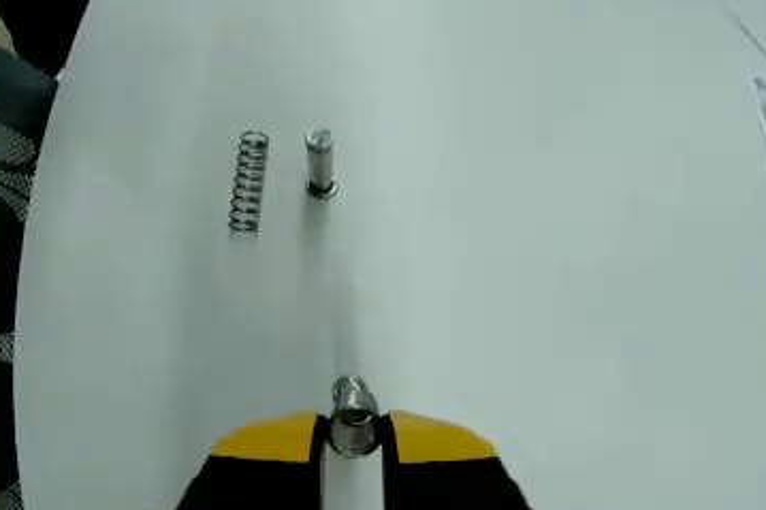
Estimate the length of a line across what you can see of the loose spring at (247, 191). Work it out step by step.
Actual size ≈ 5.4 cm
Endpoints: (242, 233), (254, 134)
Size in pixels = √((254 − 242)² + (233 − 134)²) = 100 px
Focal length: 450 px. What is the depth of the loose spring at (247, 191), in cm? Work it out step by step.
Distance = focal length × actual size / size in pixels = 450 × 5.4 / 100 = 24.3 cm
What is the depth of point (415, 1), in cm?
28.1
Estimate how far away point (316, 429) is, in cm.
9.5
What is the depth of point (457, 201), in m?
0.24
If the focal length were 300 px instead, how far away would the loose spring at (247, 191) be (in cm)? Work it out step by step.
Distance = focal length × actual size / size in pixels = 300 × 5.4 / 100 = 16.2 cm
